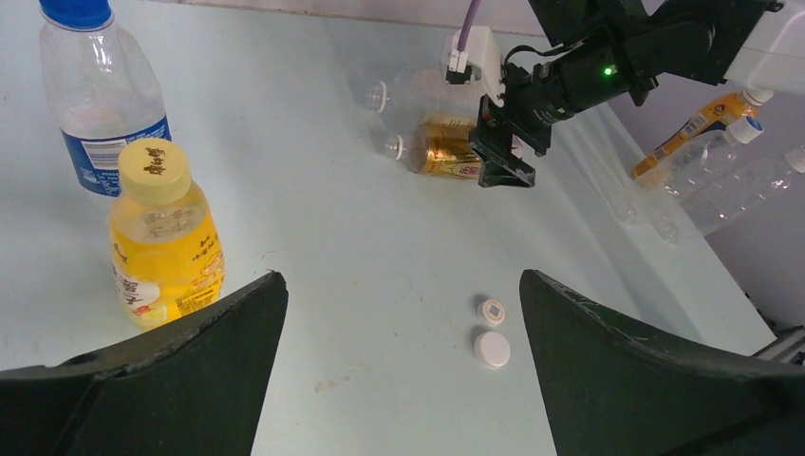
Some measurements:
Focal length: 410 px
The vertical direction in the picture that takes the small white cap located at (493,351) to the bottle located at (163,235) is up.
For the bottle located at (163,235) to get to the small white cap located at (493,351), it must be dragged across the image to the right.
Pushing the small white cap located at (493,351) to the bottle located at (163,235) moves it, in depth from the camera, closer
